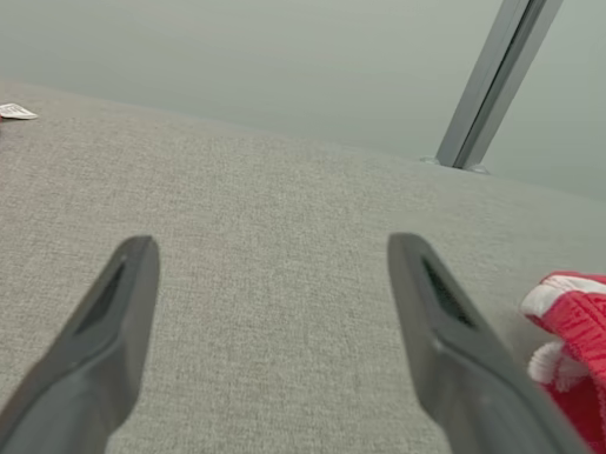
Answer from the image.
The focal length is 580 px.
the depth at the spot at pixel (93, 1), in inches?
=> Roughly 24.5in from the viewpoint.
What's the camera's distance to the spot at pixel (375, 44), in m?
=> Estimated at 0.664m.
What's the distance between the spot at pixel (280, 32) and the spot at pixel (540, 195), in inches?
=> It's about 14.0in.
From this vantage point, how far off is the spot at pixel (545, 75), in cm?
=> Maybe 70.1cm.
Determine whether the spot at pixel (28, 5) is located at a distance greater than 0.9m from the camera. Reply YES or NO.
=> NO
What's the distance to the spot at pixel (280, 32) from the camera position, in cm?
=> The depth is 65.1cm.
